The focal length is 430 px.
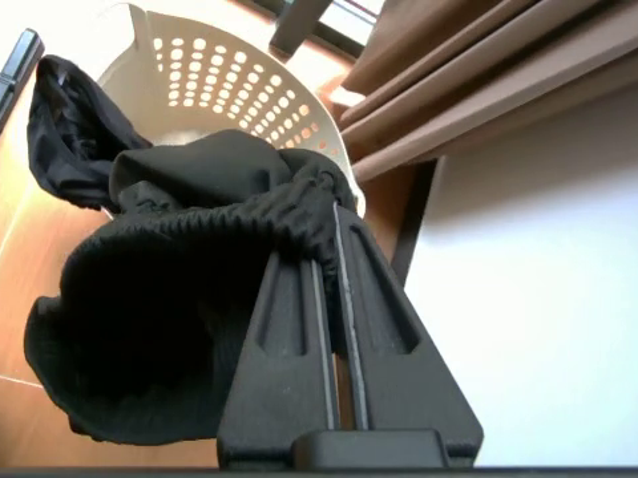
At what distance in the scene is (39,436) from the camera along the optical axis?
736 mm

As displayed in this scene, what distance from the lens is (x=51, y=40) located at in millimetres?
778

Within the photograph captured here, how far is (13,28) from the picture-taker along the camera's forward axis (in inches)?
29.86

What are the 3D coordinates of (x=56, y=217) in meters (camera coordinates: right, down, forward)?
(-0.491, -0.041, 0.768)

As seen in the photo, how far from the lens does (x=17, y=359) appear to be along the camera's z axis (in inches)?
28.69

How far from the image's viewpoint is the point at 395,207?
3.916 feet

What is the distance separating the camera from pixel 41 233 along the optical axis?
75.7cm

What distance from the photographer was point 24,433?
28.66 inches

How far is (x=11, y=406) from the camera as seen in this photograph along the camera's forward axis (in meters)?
0.722

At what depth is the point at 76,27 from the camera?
79.5cm
